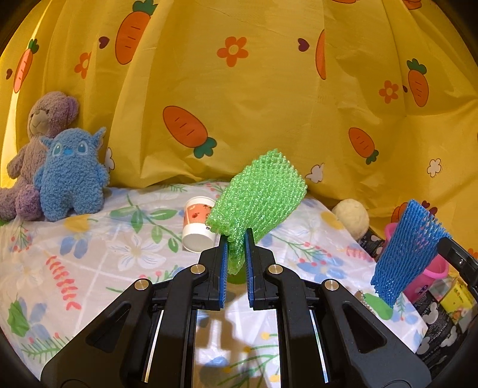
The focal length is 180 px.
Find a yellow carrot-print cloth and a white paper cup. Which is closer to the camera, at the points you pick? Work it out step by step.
Yellow carrot-print cloth: pixel (362, 90), depth ~ 41.2 cm
White paper cup: pixel (198, 239), depth ~ 27.6 cm
Compare the depths: 27.6 < 41.2
Answer: white paper cup
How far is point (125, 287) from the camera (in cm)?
19.8
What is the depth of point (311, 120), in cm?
36.2
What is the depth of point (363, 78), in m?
0.384
